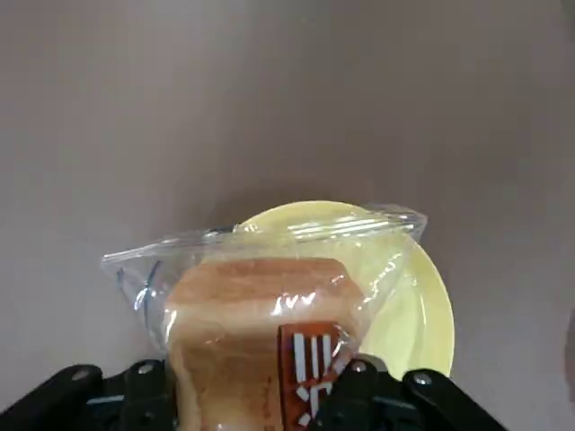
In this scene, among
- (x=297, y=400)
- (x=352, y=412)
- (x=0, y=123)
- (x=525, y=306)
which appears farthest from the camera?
(x=525, y=306)

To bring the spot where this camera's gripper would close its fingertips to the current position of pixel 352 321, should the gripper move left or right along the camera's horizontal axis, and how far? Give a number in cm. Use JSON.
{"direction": "right", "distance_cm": 3.3}

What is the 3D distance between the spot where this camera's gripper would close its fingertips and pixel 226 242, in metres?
0.091

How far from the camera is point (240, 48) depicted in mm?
249

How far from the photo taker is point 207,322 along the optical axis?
12.6cm

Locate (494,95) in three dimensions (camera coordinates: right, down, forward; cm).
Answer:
(15.4, -9.4, 25.9)

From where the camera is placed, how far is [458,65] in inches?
10.17

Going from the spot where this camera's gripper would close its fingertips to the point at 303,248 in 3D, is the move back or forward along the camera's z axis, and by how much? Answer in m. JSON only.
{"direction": "forward", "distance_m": 0.070}

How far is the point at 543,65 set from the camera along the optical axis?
26.2 centimetres

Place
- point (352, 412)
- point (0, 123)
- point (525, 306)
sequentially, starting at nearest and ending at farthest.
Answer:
point (352, 412) → point (0, 123) → point (525, 306)

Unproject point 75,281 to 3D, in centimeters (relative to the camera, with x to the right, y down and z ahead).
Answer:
(-14.8, 4.3, 24.1)

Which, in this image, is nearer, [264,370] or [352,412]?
[352,412]

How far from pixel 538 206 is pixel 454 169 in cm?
7.1

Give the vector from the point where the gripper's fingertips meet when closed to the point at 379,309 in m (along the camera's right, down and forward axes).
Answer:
(0.067, 0.007, 0.069)

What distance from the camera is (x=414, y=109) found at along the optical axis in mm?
256

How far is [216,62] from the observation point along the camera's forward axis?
0.248 m

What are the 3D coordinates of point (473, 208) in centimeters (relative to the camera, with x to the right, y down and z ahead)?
(13.7, -0.9, 25.8)

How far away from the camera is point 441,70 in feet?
0.845

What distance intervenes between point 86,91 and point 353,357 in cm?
24.8

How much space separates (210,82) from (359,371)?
218 mm

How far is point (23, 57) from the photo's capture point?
24.0cm

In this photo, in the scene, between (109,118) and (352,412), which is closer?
(352,412)

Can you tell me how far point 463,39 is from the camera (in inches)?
10.18

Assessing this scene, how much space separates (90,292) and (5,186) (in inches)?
3.67

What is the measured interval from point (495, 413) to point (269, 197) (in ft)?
0.760

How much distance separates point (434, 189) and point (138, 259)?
218 millimetres
